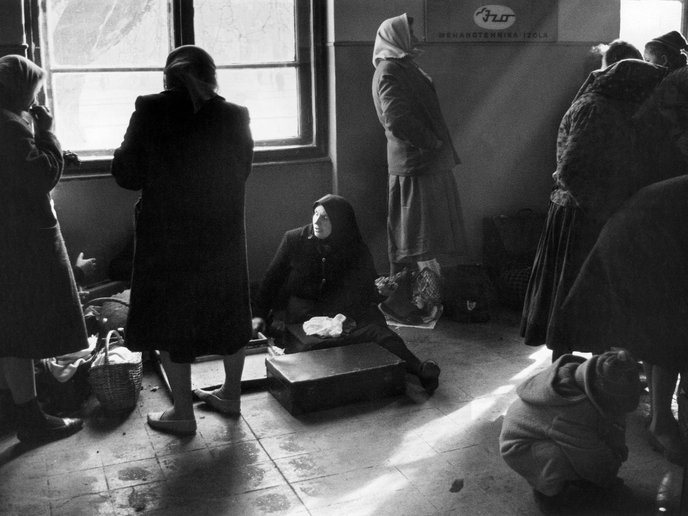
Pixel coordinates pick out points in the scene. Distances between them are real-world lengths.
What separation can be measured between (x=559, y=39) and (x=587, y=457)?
179 inches

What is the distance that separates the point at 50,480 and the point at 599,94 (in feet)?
9.63

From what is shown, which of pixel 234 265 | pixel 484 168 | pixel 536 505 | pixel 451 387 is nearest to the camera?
pixel 536 505

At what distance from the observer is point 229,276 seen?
3572 millimetres

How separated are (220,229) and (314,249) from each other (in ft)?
4.97

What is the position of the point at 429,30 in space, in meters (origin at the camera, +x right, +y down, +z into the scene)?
(0.67, -1.78, 6.04)

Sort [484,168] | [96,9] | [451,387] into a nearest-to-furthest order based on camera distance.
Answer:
1. [451,387]
2. [96,9]
3. [484,168]

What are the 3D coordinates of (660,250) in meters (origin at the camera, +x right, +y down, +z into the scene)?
(1.30, -0.03, 3.18)

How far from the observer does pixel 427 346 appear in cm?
512

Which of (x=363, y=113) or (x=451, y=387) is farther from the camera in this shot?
(x=363, y=113)

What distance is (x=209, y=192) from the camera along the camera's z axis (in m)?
3.44

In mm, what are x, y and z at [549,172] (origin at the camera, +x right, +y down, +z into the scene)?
(1784, -746, 6716)

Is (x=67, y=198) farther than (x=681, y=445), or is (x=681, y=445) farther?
(x=67, y=198)

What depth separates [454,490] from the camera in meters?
3.16

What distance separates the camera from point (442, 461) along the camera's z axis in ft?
11.3

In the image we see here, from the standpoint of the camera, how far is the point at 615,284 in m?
3.30

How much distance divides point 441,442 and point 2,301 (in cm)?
212

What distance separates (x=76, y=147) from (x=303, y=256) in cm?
181

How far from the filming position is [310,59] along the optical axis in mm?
5855

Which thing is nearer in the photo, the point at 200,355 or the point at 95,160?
the point at 200,355

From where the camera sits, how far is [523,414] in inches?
117

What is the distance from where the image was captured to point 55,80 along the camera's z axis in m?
5.20

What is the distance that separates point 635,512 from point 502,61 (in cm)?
425
